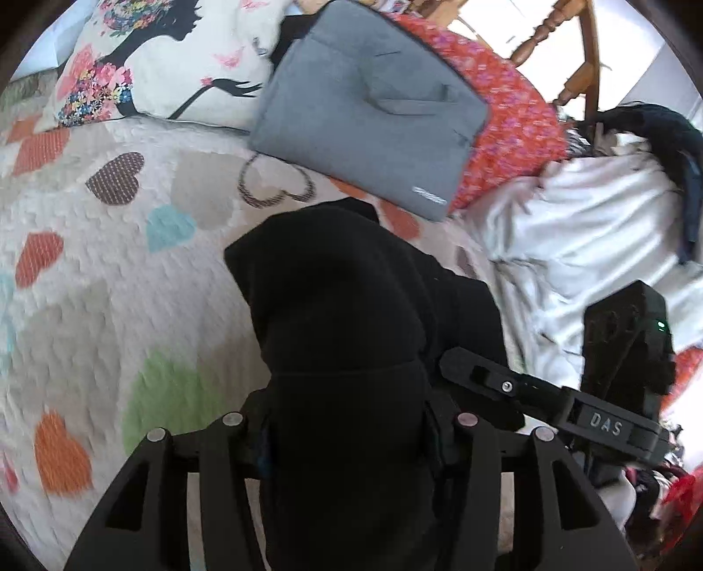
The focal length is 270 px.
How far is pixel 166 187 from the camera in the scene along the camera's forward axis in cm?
22.6

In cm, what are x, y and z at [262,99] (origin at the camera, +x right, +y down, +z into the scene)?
(-12.1, -27.0, 28.6)

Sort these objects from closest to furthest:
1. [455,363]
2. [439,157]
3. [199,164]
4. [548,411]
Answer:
1. [548,411]
2. [455,363]
3. [199,164]
4. [439,157]

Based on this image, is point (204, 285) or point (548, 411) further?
point (204, 285)

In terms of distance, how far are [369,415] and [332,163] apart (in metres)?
0.374

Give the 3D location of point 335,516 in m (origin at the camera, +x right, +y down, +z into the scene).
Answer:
(-0.005, 0.072, 0.066)

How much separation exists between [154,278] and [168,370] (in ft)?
0.263

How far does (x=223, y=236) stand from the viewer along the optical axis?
241mm

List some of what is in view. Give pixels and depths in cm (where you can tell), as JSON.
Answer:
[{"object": "heart-patterned bedspread", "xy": [110, 272]}, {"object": "black pants", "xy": [343, 307]}, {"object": "grey laptop sleeve", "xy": [369, 114], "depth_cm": 34.3}]

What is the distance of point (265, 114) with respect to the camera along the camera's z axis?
295 millimetres

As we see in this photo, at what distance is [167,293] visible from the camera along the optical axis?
0.184m

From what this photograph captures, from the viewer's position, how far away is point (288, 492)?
7.2 centimetres

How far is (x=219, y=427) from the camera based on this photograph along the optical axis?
0.071 m

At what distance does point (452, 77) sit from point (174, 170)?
1.492ft

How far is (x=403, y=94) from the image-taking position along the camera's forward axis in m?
0.334

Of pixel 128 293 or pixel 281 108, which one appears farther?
pixel 281 108

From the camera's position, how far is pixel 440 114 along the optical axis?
14.77 inches

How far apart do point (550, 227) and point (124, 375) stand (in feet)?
2.432
